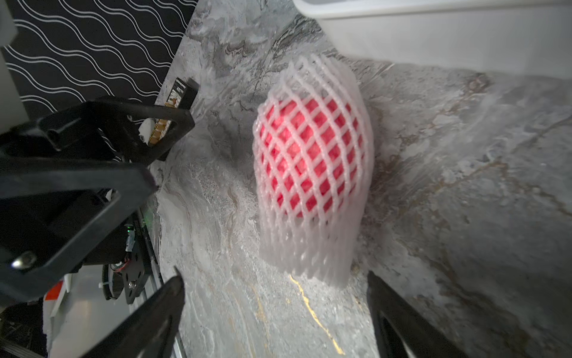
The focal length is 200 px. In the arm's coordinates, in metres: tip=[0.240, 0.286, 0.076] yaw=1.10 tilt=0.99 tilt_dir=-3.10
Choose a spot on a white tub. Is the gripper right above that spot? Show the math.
White tub: at (513, 36)
Going straight down, the gripper lands at: (333, 277)
Gap right in the picture ≈ 0.107 m
Gap up in the picture ≈ 0.096 m
Picture right, in the arm's axes = (cos(yaw), sin(yaw)) = (cos(1.10), sin(1.10)) = (0.454, 0.891)
Picture up, in the arm's axes = (-sin(yaw), cos(yaw)) = (-0.891, 0.454)
Move = gap right × picture right + gap up × picture up = 0.107 × (0.454, 0.891) + 0.096 × (-0.891, 0.454) = (-0.037, 0.139) m
New position = tip + move = (0.240, 0.286) + (-0.037, 0.139) = (0.203, 0.425) m
Distance to move = √((-0.037)² + 0.139²) = 0.144 m
Lined up (within 0.02 m)? 0.144 ≥ 0.02, so no
